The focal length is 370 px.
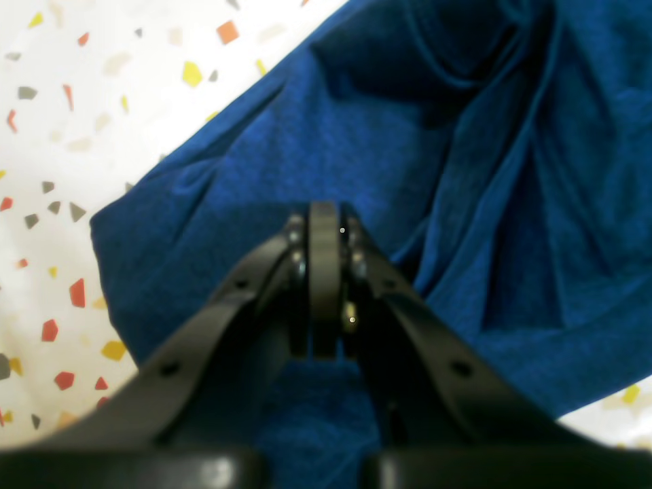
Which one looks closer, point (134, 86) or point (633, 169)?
point (633, 169)

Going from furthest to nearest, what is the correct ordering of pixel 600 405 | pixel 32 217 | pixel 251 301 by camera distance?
pixel 32 217 > pixel 600 405 > pixel 251 301

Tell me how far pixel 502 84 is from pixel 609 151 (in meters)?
0.047

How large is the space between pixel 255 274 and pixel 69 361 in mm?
149

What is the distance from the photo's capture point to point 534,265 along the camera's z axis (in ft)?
0.494

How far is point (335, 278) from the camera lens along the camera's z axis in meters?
0.097

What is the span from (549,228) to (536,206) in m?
0.010

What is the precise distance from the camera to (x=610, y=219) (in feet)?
0.469

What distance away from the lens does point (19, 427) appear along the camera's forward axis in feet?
0.591

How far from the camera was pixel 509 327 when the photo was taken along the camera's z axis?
157mm

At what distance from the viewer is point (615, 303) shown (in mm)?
151

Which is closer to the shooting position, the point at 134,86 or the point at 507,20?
the point at 507,20

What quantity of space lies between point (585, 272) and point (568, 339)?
29mm

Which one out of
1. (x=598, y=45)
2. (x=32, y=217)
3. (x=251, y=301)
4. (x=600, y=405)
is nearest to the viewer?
(x=251, y=301)

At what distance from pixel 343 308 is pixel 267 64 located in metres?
0.123

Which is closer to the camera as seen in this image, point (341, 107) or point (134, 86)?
point (341, 107)

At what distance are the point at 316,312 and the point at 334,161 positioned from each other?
2.84 inches

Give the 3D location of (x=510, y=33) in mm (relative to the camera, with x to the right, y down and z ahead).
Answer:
(68, -78, 137)

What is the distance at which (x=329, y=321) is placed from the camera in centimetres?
9.8

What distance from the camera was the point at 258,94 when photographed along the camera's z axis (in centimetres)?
15.8

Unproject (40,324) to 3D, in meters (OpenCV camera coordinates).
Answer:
(-0.142, 0.040, 0.178)

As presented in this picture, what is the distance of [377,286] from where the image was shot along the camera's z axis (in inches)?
3.36

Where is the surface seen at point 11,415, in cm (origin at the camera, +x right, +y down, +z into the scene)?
(-15.9, 8.7, 18.0)
